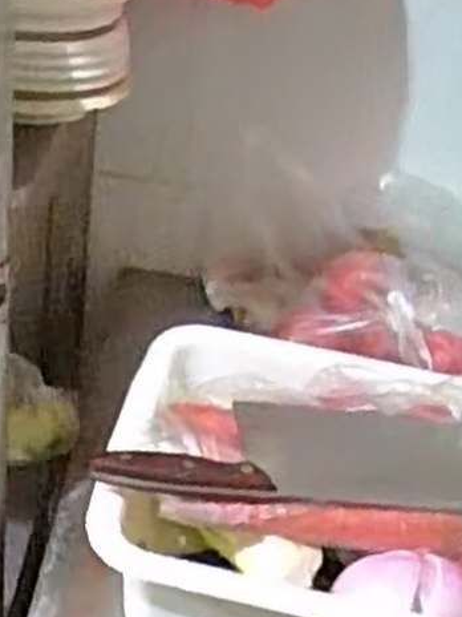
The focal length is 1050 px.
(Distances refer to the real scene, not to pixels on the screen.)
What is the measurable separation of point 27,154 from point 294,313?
0.31 m

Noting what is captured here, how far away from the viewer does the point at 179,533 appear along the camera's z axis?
74.6cm

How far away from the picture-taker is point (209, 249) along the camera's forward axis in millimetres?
1184

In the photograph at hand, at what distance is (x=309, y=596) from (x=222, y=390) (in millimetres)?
198

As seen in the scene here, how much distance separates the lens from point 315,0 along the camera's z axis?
3.472ft

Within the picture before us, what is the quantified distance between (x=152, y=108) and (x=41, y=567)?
515 millimetres

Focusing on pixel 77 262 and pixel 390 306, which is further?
pixel 77 262

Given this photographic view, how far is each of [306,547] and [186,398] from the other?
0.14 meters

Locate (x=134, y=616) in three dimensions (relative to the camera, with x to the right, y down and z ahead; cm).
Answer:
(-6.4, 20.7, 69.1)

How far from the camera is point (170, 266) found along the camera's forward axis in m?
1.19

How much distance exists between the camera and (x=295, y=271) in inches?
41.66

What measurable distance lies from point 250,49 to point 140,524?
54.1 cm

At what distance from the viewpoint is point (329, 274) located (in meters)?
1.04

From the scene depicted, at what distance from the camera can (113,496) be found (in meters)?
0.68

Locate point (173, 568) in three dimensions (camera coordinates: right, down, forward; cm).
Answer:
(-3.6, 16.4, 65.3)

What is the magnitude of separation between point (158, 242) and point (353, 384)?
40.7cm

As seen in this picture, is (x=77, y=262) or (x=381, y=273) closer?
(x=381, y=273)

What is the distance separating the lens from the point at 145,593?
26.53 inches

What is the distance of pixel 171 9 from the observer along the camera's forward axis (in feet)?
3.40

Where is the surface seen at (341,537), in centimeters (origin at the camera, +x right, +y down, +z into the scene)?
(7.6, 15.8, 72.4)
